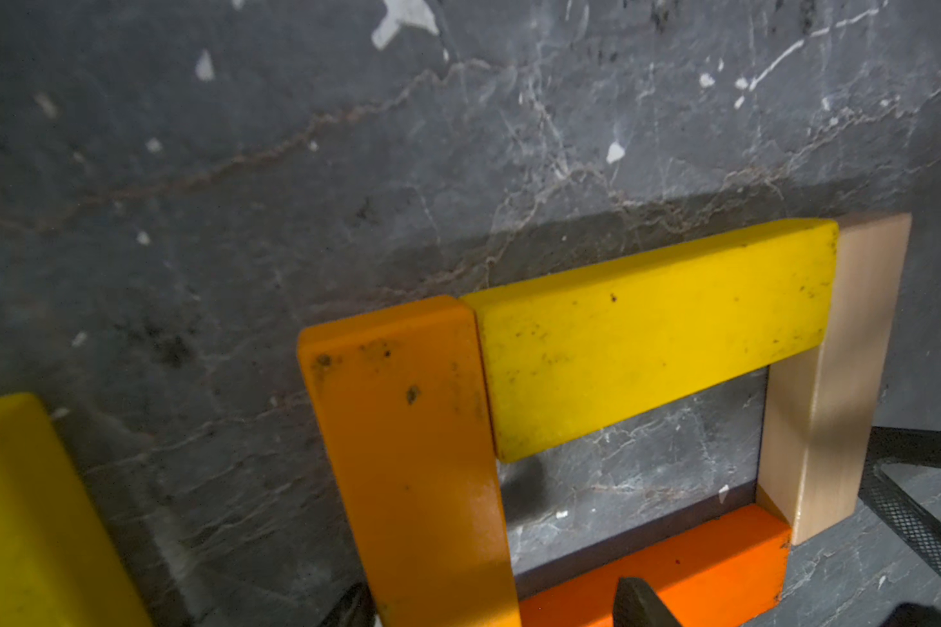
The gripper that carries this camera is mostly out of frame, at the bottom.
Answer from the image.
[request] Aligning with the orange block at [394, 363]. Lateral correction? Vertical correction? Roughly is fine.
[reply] Left by 0.02 metres / up by 0.06 metres.
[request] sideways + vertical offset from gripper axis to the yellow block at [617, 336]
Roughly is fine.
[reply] Right by 0.02 metres / up by 0.06 metres.
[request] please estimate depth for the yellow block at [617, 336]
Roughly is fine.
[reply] 0.08 metres.
